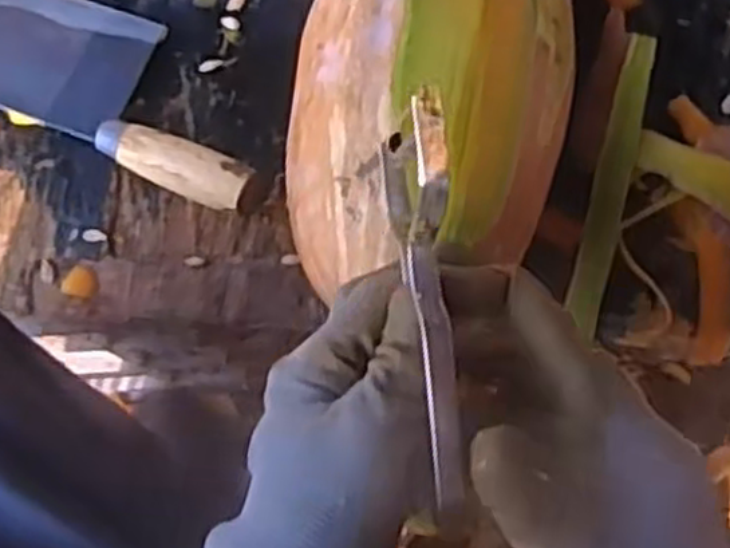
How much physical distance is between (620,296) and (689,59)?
16.1 centimetres

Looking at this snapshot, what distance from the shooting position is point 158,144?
0.576 metres

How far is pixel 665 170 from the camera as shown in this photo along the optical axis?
1.709ft

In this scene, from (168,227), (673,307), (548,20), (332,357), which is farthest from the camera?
(168,227)

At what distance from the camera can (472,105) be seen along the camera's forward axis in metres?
0.442

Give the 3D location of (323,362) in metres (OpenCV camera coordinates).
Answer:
(-0.014, 0.032, 0.347)

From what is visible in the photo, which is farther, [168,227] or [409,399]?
[168,227]

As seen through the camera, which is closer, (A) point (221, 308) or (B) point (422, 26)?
(B) point (422, 26)

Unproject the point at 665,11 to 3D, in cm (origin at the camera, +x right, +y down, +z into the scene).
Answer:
(19.0, -16.6, 58.5)

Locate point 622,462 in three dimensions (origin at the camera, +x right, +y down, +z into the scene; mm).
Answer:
(86, 63, 310)

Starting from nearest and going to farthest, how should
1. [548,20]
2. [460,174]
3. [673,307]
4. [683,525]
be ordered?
[683,525]
[460,174]
[548,20]
[673,307]

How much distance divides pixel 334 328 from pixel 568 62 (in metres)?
0.218

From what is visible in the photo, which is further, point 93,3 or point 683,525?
point 93,3

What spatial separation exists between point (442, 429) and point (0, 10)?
46.1 centimetres

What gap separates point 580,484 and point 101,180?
15.51 inches

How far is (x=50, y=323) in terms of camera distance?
23.44 inches

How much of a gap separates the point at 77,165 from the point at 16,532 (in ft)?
0.820

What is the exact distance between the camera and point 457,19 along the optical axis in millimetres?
450

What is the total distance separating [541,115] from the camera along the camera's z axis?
463 millimetres

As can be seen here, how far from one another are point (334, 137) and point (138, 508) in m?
0.227

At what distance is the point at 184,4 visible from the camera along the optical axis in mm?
628

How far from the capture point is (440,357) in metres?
0.321

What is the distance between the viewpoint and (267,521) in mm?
329
